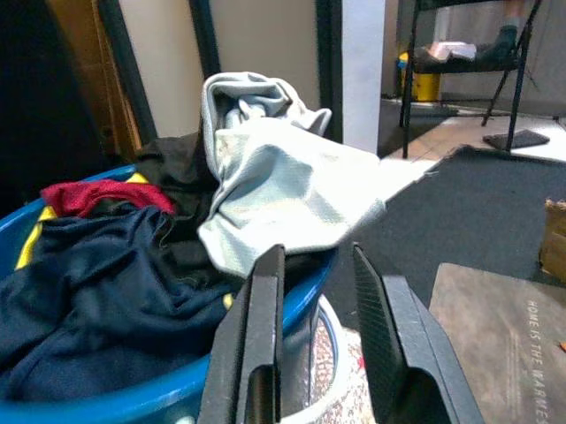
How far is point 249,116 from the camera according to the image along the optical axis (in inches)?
11.91

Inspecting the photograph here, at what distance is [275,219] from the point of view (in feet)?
0.813

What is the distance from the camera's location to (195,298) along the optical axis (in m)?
0.243

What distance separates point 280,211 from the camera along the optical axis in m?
0.254

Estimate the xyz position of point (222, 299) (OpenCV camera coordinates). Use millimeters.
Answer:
(-41, 64, 246)

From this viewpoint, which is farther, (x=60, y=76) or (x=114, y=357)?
(x=60, y=76)

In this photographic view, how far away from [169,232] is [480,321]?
80.3cm

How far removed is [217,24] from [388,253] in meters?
0.791

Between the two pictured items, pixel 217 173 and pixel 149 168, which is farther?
pixel 149 168

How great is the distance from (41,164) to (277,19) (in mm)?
756

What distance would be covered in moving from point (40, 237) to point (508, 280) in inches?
40.04

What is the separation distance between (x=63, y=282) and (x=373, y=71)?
1.120 metres

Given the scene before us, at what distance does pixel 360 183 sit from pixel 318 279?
7.1cm

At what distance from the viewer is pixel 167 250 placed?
26.6 cm

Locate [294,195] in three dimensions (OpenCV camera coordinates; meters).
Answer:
(0.009, -0.008, 0.259)

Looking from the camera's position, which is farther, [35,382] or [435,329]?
[35,382]

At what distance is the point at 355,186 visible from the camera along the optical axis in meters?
0.243

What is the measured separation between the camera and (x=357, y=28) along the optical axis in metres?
1.038

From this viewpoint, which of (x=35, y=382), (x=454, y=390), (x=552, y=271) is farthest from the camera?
(x=552, y=271)

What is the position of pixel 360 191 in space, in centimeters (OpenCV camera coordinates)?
(5.3, -1.1, 24.1)

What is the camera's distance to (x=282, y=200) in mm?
263

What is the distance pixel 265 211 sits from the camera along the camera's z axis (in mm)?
259

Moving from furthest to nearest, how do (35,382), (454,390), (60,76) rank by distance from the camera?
(60,76)
(35,382)
(454,390)
